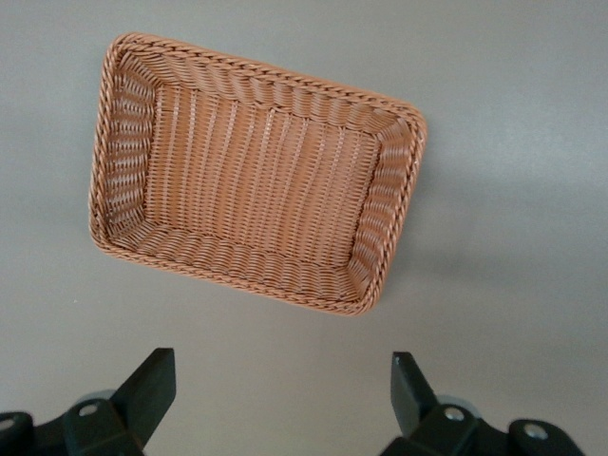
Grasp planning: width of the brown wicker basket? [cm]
About 24.4 centimetres
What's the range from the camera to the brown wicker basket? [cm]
About 45.4 centimetres
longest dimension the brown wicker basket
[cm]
About 34.4 centimetres
